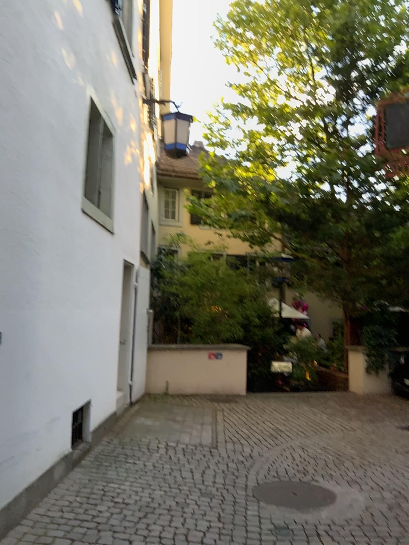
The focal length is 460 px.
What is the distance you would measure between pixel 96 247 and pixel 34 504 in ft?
7.78

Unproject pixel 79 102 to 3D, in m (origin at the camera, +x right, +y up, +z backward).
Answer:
(-1.08, 1.42, -3.93)

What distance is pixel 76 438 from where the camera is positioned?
13.4 feet

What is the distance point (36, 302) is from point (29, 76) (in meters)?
1.46

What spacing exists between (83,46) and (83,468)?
371cm

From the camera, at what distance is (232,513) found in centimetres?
362

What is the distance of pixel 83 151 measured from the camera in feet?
13.6

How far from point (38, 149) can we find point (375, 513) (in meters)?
3.80

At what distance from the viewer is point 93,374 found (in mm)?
4590

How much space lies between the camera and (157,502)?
3623 millimetres

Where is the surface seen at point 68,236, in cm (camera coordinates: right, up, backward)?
(-111, 25, -375)

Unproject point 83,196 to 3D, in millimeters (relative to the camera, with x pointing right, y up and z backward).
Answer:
(-1110, 652, -4195)

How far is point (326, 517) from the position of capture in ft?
11.8

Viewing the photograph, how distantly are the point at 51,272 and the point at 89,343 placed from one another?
1.28 meters

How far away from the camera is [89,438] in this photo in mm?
4457

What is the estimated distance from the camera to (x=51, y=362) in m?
3.42

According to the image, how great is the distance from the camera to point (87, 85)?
13.8ft
